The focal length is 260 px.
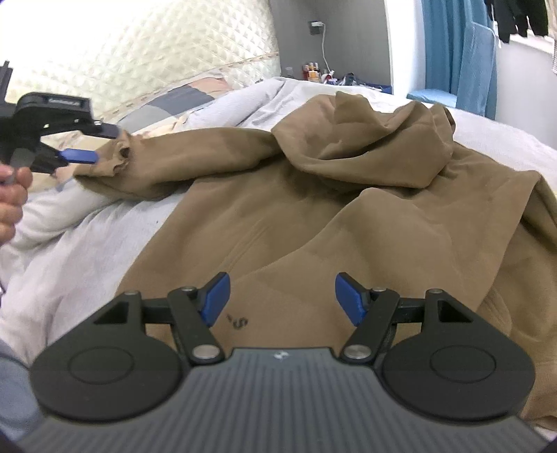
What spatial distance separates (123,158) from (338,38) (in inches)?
57.83

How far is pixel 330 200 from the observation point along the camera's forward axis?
367 millimetres

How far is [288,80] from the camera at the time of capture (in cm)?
89.0

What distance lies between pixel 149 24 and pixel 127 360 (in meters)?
1.144

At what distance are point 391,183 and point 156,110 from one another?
778 millimetres

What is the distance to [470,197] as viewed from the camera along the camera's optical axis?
11.63 inches

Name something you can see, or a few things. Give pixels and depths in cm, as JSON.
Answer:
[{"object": "bed", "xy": [87, 244], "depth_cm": 38.8}]

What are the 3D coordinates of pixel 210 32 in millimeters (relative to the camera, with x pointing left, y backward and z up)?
(315, -885, 819)

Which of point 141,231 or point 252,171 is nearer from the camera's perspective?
point 141,231

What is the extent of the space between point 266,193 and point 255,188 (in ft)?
0.083

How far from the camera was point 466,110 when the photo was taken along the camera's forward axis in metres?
1.149

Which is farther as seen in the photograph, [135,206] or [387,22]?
[387,22]

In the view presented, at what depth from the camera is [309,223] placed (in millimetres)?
334

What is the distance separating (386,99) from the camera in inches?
28.50

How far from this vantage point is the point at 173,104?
78.3 cm

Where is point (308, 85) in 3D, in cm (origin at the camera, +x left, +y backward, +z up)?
(-9.3, -83.2, 47.9)

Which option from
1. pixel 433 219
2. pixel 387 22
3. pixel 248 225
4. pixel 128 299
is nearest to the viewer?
pixel 128 299

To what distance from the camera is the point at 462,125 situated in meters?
0.519
